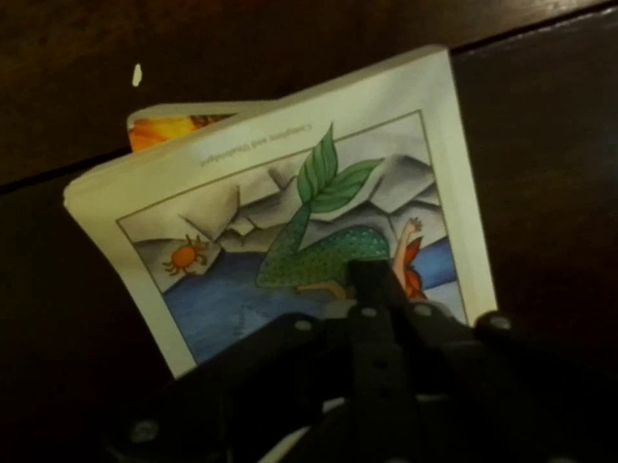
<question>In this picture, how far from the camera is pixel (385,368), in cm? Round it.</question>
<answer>10 cm</answer>
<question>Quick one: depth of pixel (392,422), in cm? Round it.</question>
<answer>8 cm</answer>
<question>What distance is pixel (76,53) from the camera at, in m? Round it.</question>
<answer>0.19 m</answer>
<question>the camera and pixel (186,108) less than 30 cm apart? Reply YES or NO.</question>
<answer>YES</answer>
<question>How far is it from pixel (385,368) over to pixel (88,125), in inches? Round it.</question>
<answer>6 in</answer>
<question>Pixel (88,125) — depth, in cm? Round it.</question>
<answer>19 cm</answer>
